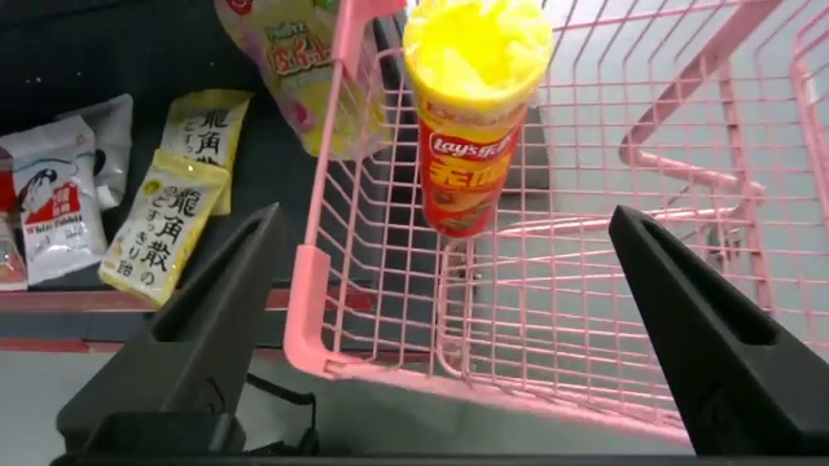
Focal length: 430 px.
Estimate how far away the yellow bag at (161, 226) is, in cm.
54.6
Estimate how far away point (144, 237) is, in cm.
54.6
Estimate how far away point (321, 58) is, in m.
0.435
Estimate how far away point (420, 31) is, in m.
0.194
